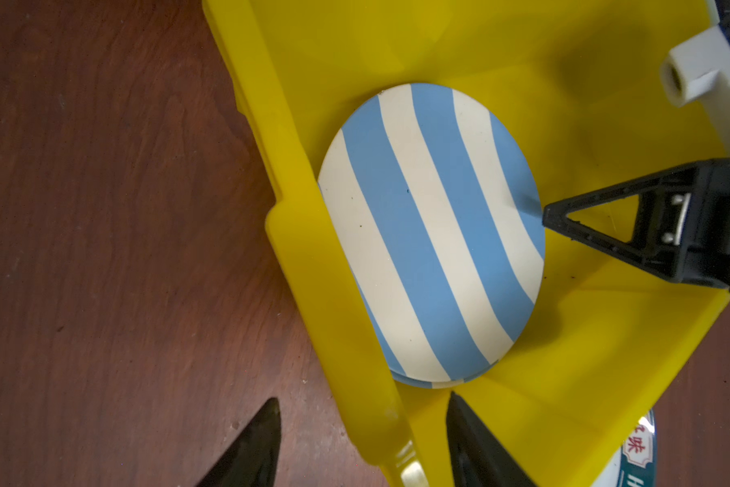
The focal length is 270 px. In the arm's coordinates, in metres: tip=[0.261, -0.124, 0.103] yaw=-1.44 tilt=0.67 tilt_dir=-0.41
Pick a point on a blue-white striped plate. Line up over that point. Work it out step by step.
Blue-white striped plate: pixel (427, 181)
Going straight down, the gripper lands at: (363, 410)
Gap right in the picture ≈ 0.081 m
Gap up in the picture ≈ 0.110 m
Picture right, in the arm's axes = (cos(yaw), sin(yaw)) = (cos(-1.44), sin(-1.44)) = (0.130, -0.991)
Picture up, in the arm's axes = (-sin(yaw), cos(yaw)) = (0.991, 0.130)
Move = gap right × picture right + gap up × picture up = 0.081 × (0.130, -0.991) + 0.110 × (0.991, 0.130) = (0.120, -0.066) m
Goal = tip + move = (0.261, -0.124) + (0.120, -0.066) = (0.381, -0.190) m
Length of the move = √(0.120² + (-0.066)²) = 0.137 m
Lined up to begin with (within 0.02 m)? 0.137 ≥ 0.02, so no
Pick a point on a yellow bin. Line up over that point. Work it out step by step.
Yellow bin: pixel (557, 63)
Going straight down, the gripper lands at: (363, 410)
Gap right in the picture ≈ 0.260 m
Gap up in the picture ≈ 0.259 m
Picture right, in the arm's axes = (cos(yaw), sin(yaw)) = (cos(-1.44), sin(-1.44)) = (0.130, -0.991)
Picture up, in the arm's axes = (-sin(yaw), cos(yaw)) = (0.991, 0.130)
Move = gap right × picture right + gap up × picture up = 0.260 × (0.130, -0.991) + 0.259 × (0.991, 0.130) = (0.290, -0.224) m
Goal = tip + move = (0.261, -0.124) + (0.290, -0.224) = (0.551, -0.348) m
Length of the move = √(0.290² + (-0.224)²) = 0.366 m
Lined up to begin with (within 0.02 m)? 0.366 ≥ 0.02, so no
